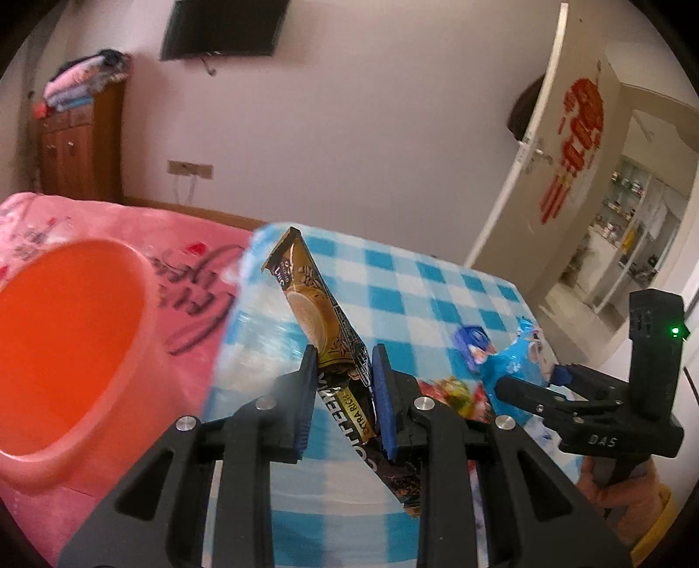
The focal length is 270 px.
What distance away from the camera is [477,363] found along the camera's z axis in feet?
1.097

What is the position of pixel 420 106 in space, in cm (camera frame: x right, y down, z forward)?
(39.4, -93.5, 113.7)

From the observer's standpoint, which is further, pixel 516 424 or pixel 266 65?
pixel 266 65

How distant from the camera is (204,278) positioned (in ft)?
1.616

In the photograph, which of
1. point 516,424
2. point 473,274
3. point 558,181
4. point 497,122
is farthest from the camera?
point 497,122

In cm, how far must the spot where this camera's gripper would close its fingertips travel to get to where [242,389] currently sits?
17.4

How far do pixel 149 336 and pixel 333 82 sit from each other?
143.6cm

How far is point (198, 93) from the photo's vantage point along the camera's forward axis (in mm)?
1069

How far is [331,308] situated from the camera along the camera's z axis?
0.119 meters

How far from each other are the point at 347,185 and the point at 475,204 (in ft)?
2.580

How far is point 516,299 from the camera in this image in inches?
22.15

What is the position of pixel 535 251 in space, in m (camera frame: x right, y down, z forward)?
(1.154, -0.207, 1.320)

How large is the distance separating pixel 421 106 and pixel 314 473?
1.512 metres

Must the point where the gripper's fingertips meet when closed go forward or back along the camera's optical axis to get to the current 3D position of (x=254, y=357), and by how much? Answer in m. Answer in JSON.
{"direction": "forward", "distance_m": 0.151}

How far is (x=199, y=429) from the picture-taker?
0.209 feet

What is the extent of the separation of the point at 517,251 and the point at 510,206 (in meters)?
0.329

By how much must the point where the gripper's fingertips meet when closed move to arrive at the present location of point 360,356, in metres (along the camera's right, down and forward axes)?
(0.007, -0.002, -0.011)

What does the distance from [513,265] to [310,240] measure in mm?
1336

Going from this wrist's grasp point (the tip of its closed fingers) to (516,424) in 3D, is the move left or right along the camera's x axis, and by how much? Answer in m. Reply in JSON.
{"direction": "right", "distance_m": 0.053}

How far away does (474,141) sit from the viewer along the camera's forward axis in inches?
48.07

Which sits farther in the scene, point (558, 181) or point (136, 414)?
point (558, 181)

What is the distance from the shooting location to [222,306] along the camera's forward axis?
0.453 metres

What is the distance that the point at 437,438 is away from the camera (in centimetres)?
6.2

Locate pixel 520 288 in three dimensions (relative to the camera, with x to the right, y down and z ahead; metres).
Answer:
(1.174, 0.017, 1.520)

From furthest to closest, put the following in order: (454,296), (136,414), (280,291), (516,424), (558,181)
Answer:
(558,181), (454,296), (280,291), (136,414), (516,424)

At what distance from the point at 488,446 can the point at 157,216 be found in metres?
0.820

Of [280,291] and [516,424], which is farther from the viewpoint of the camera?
[280,291]
